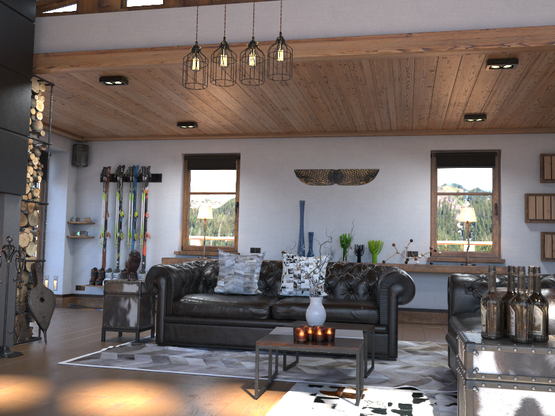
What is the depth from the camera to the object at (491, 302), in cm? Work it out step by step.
Edge pixels: (492, 265), (491, 339)
Actual size across the line of sight: about 29.0 cm
Size in pixels = sqrt((492 - 491)^2 + (339 - 265)^2) = 74 px
Focal length: about 600 px
Depth = focal length * actual size / size in pixels = 600 * 29.0 / 74 = 235.1 cm
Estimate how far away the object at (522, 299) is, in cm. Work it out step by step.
Edge pixels: (521, 266), (521, 343)
Actual size across the line of sight: about 29.2 cm
Size in pixels = 343 - 266 = 77 px
Depth = focal length * actual size / size in pixels = 600 * 29.2 / 77 = 227.5 cm
